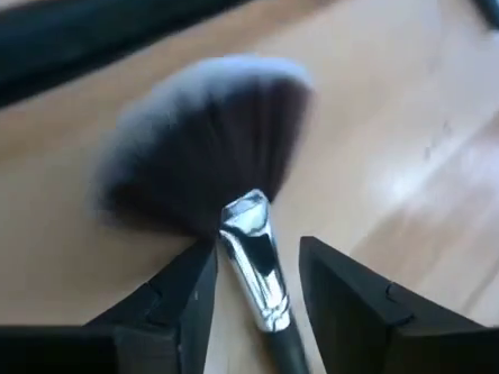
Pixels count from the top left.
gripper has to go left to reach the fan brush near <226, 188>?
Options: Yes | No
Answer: Yes
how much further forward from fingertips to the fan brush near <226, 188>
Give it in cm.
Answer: 1.3 centimeters
